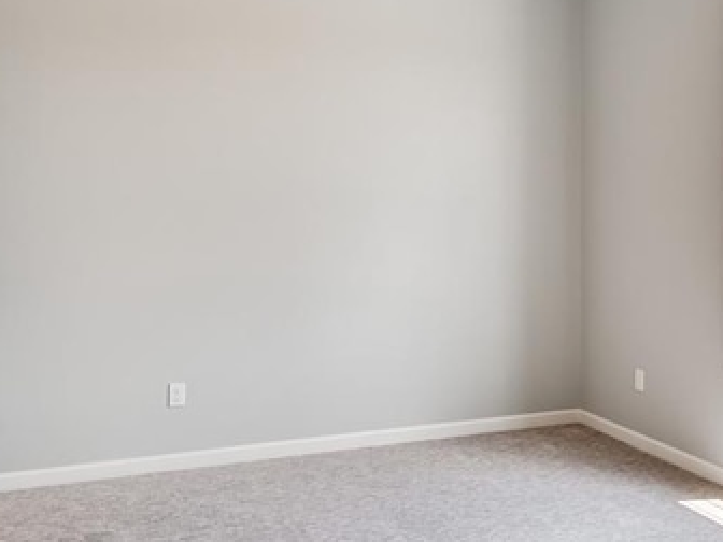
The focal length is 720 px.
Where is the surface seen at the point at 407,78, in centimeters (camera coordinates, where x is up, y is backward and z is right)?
(112, -414, 28)

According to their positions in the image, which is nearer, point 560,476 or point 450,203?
point 560,476

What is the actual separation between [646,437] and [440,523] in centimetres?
148

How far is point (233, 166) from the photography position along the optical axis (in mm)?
3895

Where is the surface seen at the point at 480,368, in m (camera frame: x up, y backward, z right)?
(-0.59, -4.34, 0.74)

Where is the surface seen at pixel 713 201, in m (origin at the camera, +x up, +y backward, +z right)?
(0.34, -3.26, 1.70)

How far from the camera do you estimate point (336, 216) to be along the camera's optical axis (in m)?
4.06

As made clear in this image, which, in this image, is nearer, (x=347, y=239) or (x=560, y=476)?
(x=560, y=476)

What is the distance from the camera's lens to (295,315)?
402cm

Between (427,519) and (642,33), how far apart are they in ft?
9.13

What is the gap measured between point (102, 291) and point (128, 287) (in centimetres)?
11

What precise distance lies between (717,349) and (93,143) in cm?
317

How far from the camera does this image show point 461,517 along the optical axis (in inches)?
119

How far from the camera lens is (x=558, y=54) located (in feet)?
14.4

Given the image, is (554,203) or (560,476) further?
(554,203)

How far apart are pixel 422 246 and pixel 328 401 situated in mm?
1020

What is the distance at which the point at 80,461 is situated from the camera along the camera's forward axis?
376cm

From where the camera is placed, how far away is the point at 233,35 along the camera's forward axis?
3.87 meters

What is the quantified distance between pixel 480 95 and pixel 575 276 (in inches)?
50.7

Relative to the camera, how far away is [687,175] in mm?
3435

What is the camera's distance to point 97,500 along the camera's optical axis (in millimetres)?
3466
